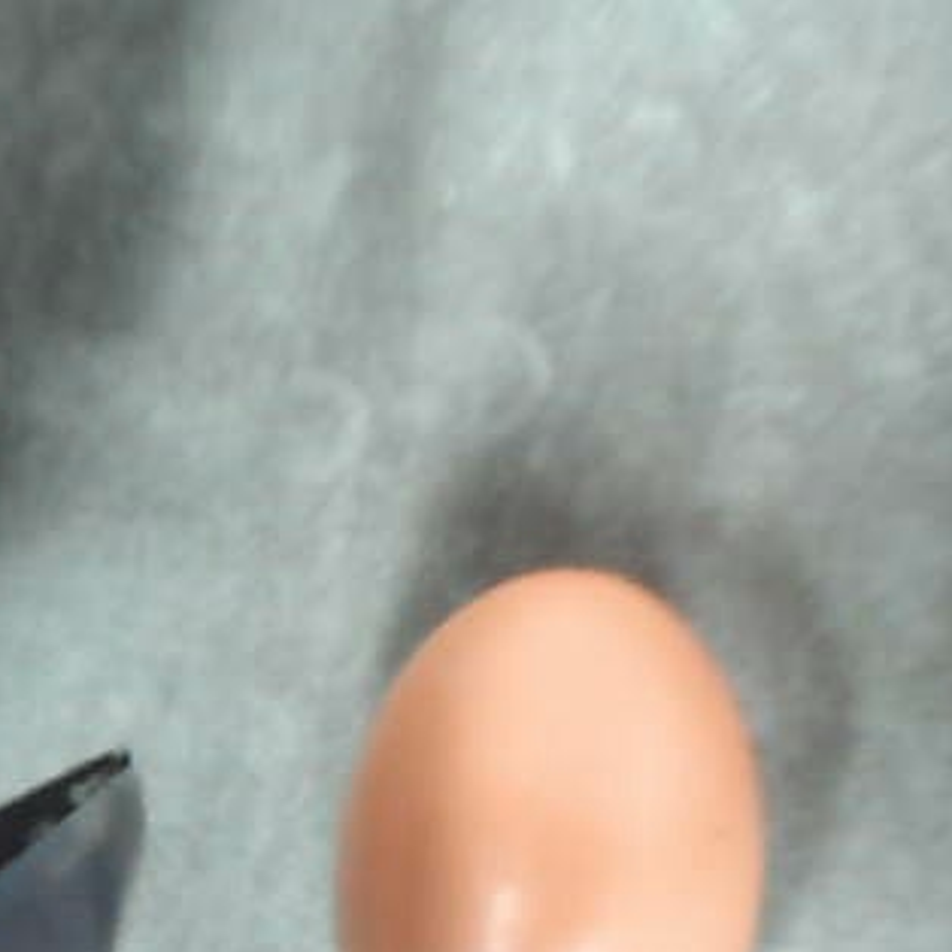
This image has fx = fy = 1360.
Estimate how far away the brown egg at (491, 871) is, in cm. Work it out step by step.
Physical span ≈ 4.2 cm
Edge pixels: (341, 871), (759, 871)
Span in the image = 759 − 341 = 418 px
Depth = focal length × physical span ÷ span in the image = 1360 × 4.2 ÷ 418 = 13.7 cm
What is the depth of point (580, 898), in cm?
12.7
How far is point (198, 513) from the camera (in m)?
0.173
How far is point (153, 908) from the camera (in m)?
0.166
